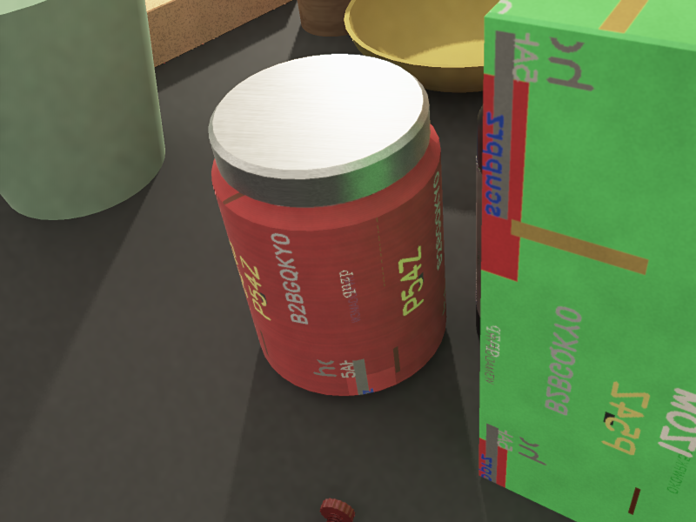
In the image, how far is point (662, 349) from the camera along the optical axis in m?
0.180

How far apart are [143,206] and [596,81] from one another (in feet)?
1.019

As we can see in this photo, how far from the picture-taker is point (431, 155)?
25.3cm

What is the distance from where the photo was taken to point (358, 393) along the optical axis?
0.293 m

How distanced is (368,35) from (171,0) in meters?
0.143

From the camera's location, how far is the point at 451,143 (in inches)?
16.54

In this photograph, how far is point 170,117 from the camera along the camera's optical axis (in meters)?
0.477

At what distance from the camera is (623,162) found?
15.3 centimetres

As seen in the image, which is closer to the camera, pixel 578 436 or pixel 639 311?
pixel 639 311

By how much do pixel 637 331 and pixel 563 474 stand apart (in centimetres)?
7.7

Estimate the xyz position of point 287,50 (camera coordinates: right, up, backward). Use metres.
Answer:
(-0.043, 0.149, -0.525)

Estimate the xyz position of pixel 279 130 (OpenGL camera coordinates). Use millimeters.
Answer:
(-22, 43, -243)

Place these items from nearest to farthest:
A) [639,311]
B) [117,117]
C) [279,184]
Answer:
[639,311]
[279,184]
[117,117]

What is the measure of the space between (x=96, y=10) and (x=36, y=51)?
0.033m

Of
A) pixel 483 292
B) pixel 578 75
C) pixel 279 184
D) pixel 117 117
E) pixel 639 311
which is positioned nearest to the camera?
pixel 578 75

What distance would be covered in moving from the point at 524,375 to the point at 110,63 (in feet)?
0.838

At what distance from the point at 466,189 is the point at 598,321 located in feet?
0.689

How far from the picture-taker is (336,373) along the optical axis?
0.285 m

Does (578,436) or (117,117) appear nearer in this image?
(578,436)

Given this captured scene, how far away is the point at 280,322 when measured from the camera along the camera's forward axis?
0.274 metres

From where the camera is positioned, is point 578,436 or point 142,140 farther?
point 142,140

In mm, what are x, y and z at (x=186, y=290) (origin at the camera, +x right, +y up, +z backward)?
(-78, -14, -357)

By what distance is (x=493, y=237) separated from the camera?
187mm
